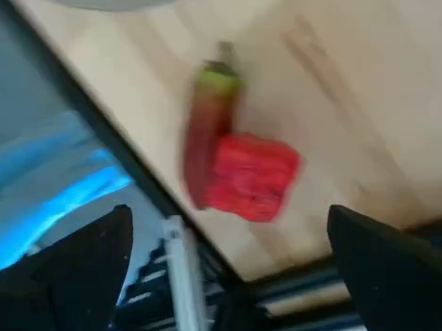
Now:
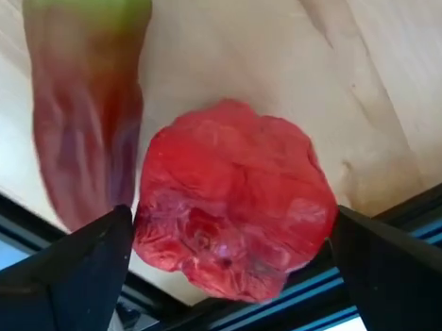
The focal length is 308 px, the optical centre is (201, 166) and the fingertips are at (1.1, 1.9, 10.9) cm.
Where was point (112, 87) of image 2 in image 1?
[219, 118]
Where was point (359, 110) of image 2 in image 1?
[363, 149]
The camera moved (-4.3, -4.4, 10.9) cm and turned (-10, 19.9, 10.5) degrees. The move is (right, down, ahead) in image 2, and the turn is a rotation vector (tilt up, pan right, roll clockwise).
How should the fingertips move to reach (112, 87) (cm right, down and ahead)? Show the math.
In image 1: (219, 118)
Lens distortion: small
With the camera's turn undone = (219, 118) rotated by (10, -19.9, -10.5) degrees = (93, 64)
Shift in y = 64 − 87 = -23 px
Pixels from centre = 64 − 166 = -102 px
Depth = (focal length × move down − pixels from centre × move ahead) ÷ shift = (308 × (-4.4) − (-102) × 10.9) ÷ (-23) = (-1355.2 − (-1111.8)) ÷ (-23) = -243.4 ÷ (-23) = 10.6 cm
Right of the camera = (x − centre x) × depth ÷ focal length = (112 − 201) × 10.6 ÷ 308 = -3.1 cm
Down from the camera = (y − centre y) × depth ÷ focal length = (87 − 166) × 10.6 ÷ 308 = -2.7 cm
From the fingertips = (right, down, depth) − fingertips = (-3.1, -2.7, 10.6) − (1.1, 1.9, 10.9) = (-4.2, -4.6, -0.3) cm
Between the fingers? no
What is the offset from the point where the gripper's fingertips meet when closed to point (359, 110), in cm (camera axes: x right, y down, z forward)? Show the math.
In image 1: (363, 149)
Lens distortion: small
With the camera's turn undone = (363, 149) rotated by (10, -19.9, -10.5) degrees = (237, 81)
Shift in x = 237 − 359 = -122 px
Pixels from centre = 237 − 201 = 36 px
Depth = (focal length × move right − pixels from centre × move ahead) ÷ shift = (308 × (-4.3) − 36 × 10.9) ÷ (-122) = (-1324.4 − 392.4) ÷ (-122) = -1716.8 ÷ (-122) = 14.1 cm
Right of the camera = (x − centre x) × depth ÷ focal length = (359 − 201) × 14.1 ÷ 308 = 7.2 cm
Down from the camera = (y − centre y) × depth ÷ focal length = (110 − 166) × 14.1 ÷ 308 = -2.6 cm
From the fingertips = (right, down, depth) − fingertips = (7.2, -2.6, 14.1) − (1.1, 1.9, 10.9) = (6.1, -4.5, 3.2) cm
Between the fingers? no
